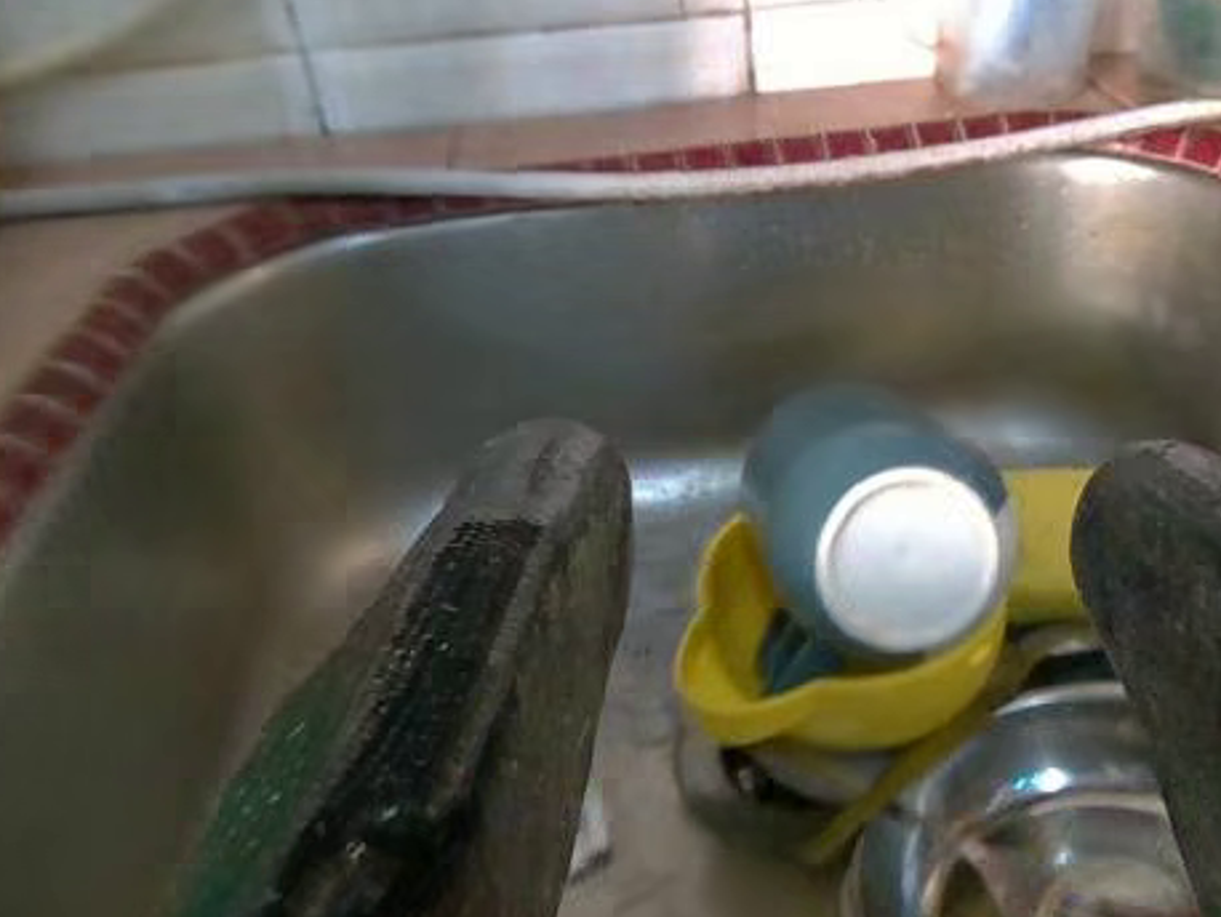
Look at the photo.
Operator: Jaw opening for the grey-blue cup, in metres? A rough figure will do.
Robot: Side to side, the width of the grey-blue cup is about 0.07 meters.
Operator: Please report the distance between the lens and the yellow bowl @ (846,713). I need it in metres. A rough figure will do.
Robot: The camera's distance to the yellow bowl @ (846,713) comes out to 0.33 meters.
Operator: Please tell me the depth of the grey-blue cup as seen from the camera. I need it in metres. A rough figure will do.
Robot: The grey-blue cup lies at roughly 0.31 meters from the camera.
